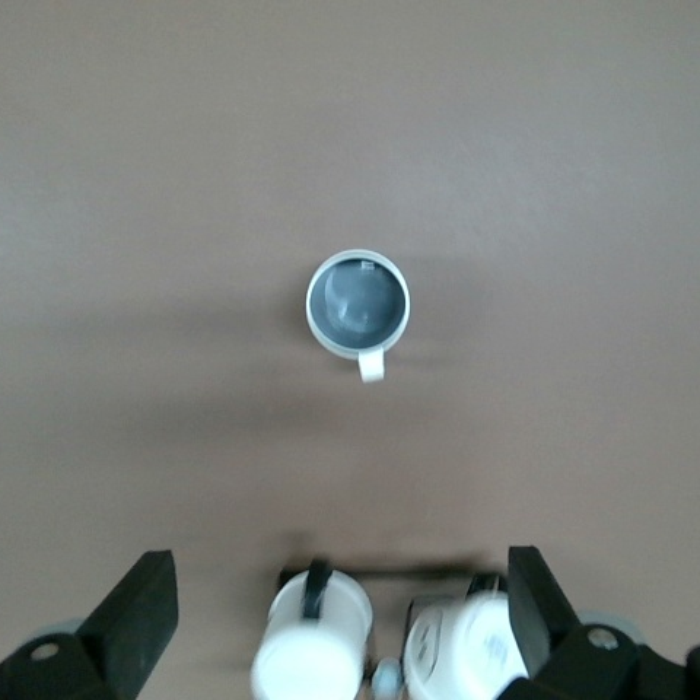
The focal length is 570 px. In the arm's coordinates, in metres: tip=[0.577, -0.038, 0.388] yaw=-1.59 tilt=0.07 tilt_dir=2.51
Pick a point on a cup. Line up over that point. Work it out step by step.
Cup: pixel (358, 305)
Where the gripper would land: (378, 354)
Offset right in the image ≈ -0.021 m
Offset up in the image ≈ 0.040 m
Image right, in the arm's axes = (cos(yaw), sin(yaw)) = (cos(-1.59), sin(-1.59)) = (-0.019, -1.000)
Image up, in the arm's axes = (-sin(yaw), cos(yaw)) = (1.000, -0.019)
Move = offset right × image right + offset up × image up = -0.021 × (-0.019, -1.000) + 0.040 × (1.000, -0.019) = (0.040, 0.020) m
Target = tip + move = (0.577, -0.038) + (0.040, 0.020) = (0.617, -0.018) m
Distance to move = √(0.040² + 0.020²) = 0.045 m
Lined up before moving (within 0.02 m)? 0.045 ≥ 0.02, so no
